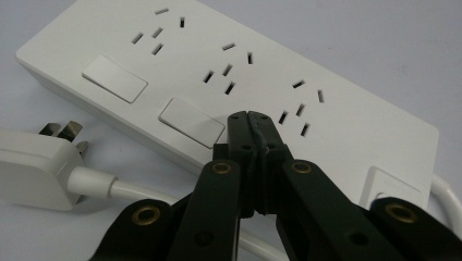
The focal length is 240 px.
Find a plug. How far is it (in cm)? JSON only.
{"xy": [40, 158], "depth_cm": 8.8}
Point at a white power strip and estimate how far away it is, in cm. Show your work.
Location: (156, 62)
Opposite edges: (60, 15), (423, 206)
Span in the image = sqrt((423 - 60)^2 + (206 - 15)^2) = 410 px
Real span ≈ 20.8 cm
Depth = focal length * real span / span in the image = 240 * 20.8 / 410 = 12.2 cm
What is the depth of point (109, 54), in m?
0.120
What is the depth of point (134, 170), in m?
0.125
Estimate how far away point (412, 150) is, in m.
0.123
